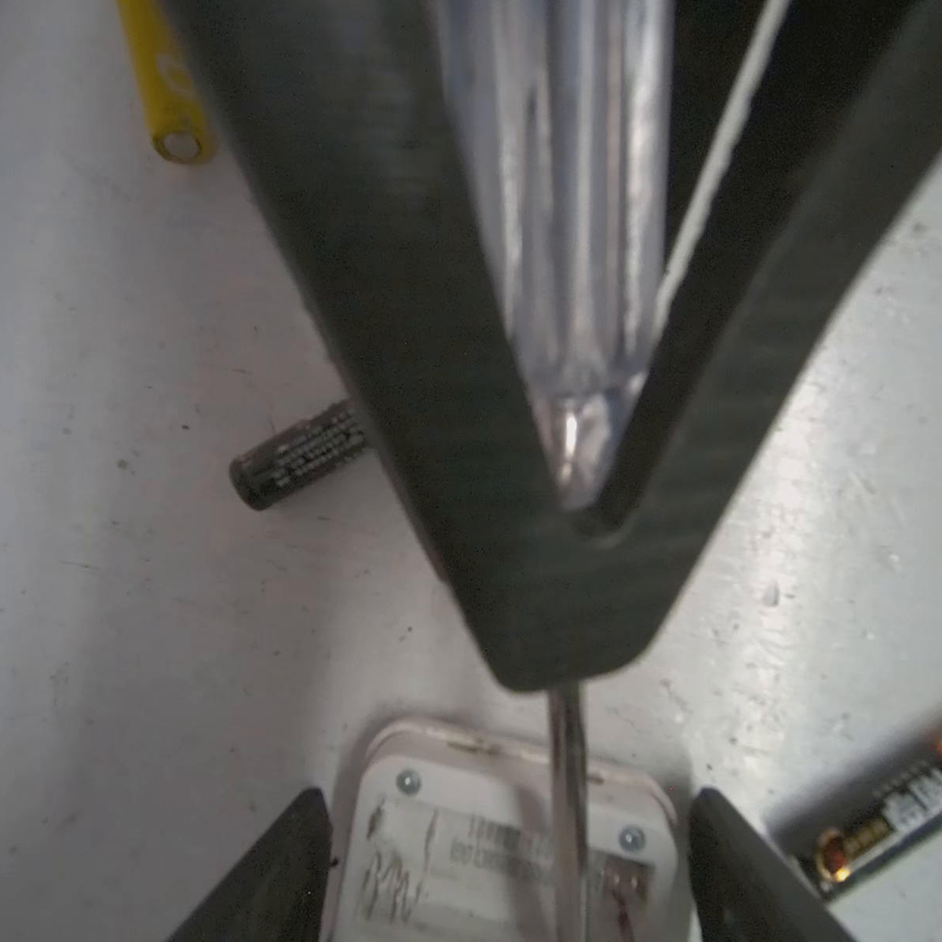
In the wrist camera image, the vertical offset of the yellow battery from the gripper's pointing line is 10.7 cm up.
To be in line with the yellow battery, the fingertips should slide 5.9 cm left.
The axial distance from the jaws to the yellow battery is 6.0 cm.
